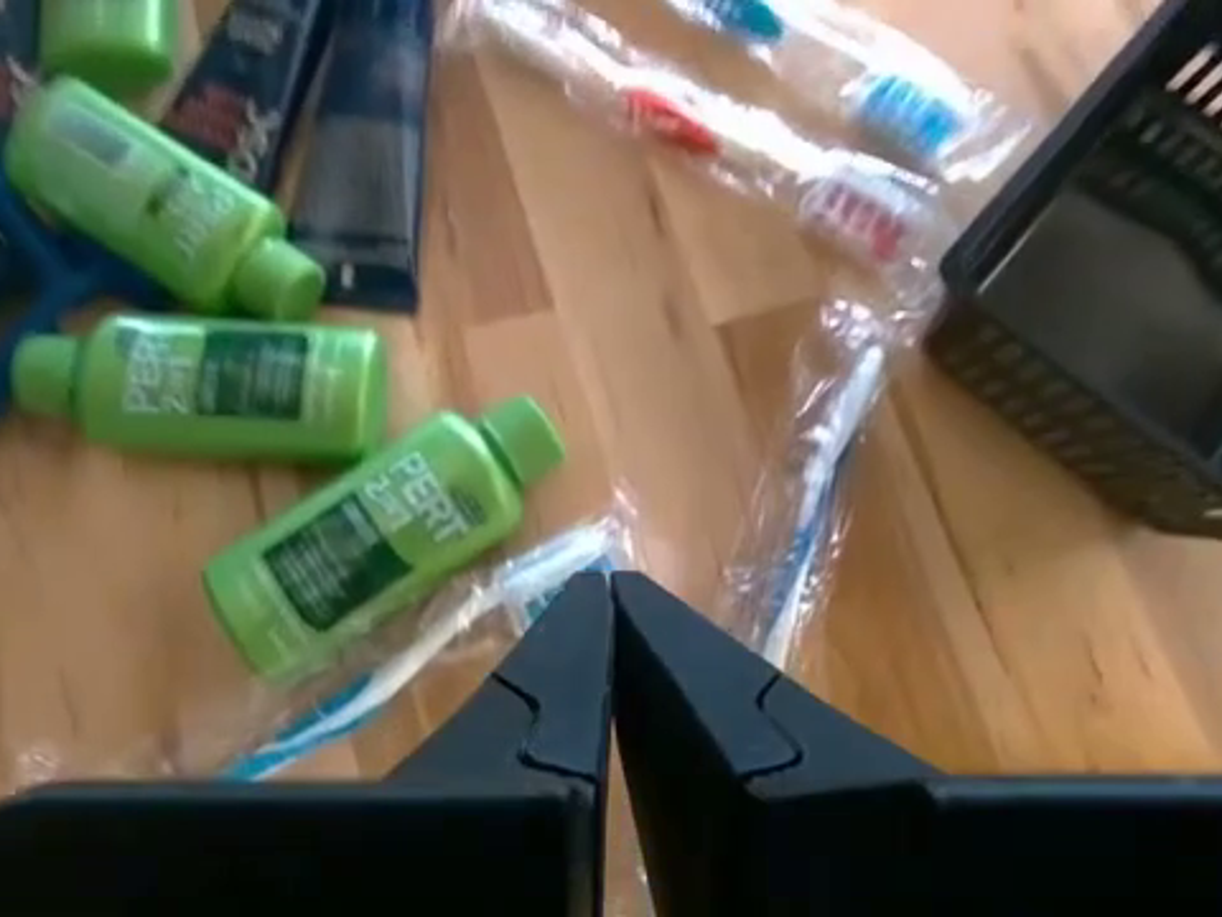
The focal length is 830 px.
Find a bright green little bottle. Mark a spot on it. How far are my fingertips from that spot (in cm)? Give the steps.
Where the fingertips would meet: at (622, 597), depth ~ 10.9 cm
Bright green little bottle: at (148, 199), depth ~ 23.1 cm
Forward = object depth - fingertip depth = 23.1 - 10.9 = 12.2 cm
Right of the fingertips ~ -12.1 cm
Down from the fingertips ~ -9.1 cm
Distance = sqrt(forward**2 + right**2 + down**2) = sqrt(12.2**2 + (-12.1)**2 + (-9.1)**2) = 19.4 cm
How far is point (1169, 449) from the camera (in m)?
0.189
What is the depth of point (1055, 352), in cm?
19.3
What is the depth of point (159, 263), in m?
0.232
